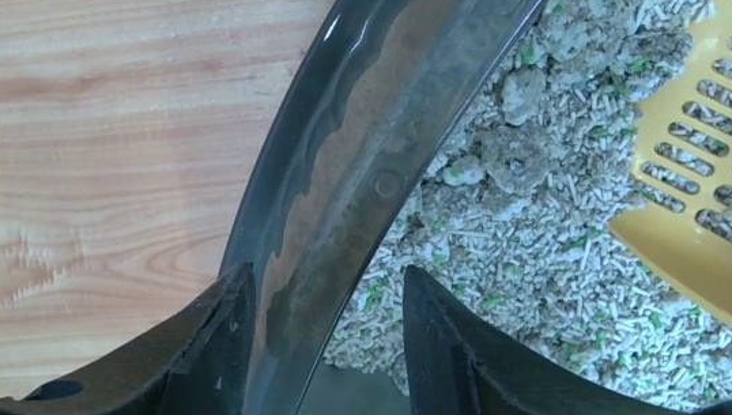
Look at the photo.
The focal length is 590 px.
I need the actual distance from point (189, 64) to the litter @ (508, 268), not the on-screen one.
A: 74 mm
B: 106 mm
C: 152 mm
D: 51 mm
C
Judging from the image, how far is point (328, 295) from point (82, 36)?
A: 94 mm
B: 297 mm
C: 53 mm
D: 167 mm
D
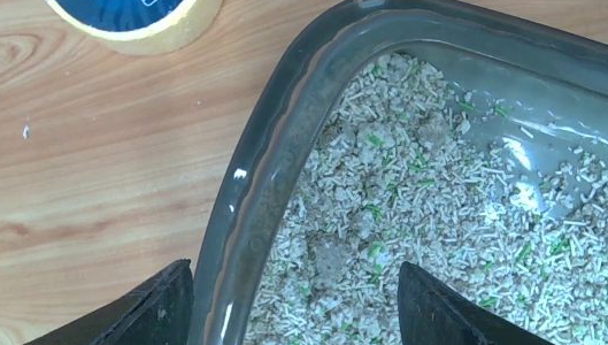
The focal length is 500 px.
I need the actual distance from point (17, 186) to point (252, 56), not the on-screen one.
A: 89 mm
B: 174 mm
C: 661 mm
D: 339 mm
B
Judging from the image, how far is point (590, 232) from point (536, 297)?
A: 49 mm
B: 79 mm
A
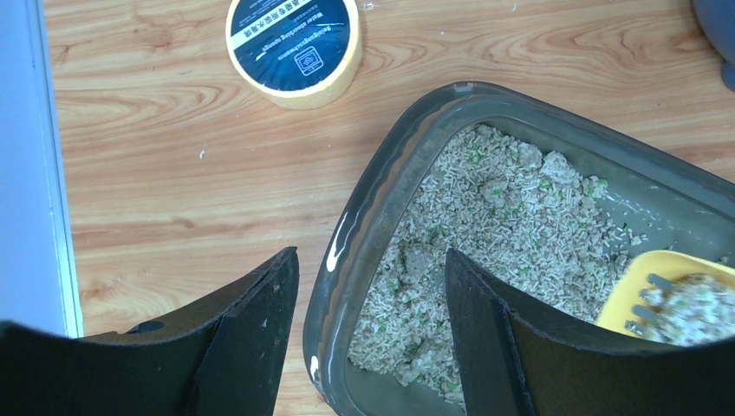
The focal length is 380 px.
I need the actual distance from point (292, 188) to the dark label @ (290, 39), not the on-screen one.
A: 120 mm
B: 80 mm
A
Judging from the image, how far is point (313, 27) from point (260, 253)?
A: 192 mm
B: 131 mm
A
